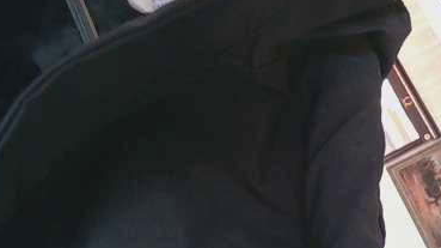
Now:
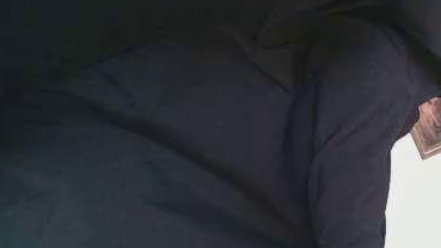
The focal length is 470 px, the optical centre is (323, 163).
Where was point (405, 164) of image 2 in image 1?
out of view
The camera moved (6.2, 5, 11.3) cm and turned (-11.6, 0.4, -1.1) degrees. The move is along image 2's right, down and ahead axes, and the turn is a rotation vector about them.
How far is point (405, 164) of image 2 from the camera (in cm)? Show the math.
Same point in image 1: out of view, so can't triangulate
Depth by eye ≈ 365.0 cm
